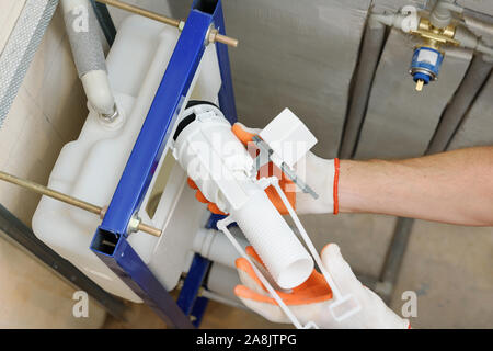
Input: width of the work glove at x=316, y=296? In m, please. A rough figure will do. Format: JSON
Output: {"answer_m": 0.09}
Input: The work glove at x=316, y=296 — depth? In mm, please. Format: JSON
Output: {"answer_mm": 887}
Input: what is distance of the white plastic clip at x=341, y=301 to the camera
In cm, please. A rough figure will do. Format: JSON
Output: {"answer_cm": 86}
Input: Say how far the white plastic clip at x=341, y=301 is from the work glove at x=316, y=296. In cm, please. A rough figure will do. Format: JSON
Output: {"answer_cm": 4}
